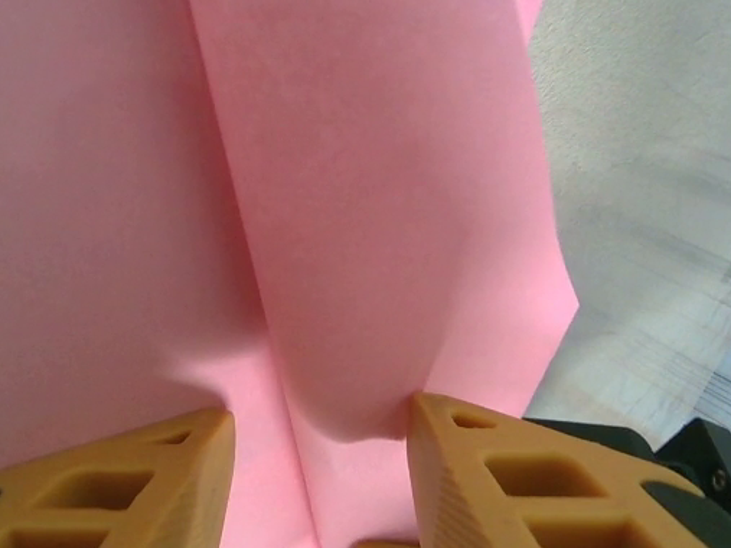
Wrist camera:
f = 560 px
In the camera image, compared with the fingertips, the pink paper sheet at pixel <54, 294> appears higher.
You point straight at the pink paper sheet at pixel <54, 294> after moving 0.03 m left and 0.04 m up.
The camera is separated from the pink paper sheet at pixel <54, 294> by 0.06 m.
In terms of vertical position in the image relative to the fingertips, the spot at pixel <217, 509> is further down.
